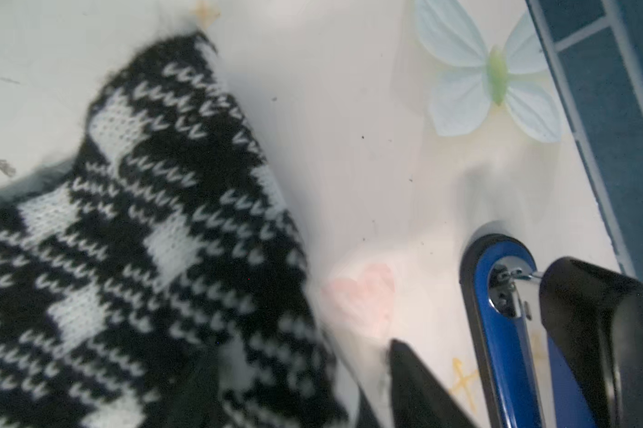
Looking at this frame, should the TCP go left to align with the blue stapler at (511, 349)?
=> no
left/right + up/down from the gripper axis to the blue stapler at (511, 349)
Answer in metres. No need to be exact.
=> It's 0.11 metres to the right and 0.05 metres down.
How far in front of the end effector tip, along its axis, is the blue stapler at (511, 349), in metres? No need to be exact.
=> Something like 0.04 metres.
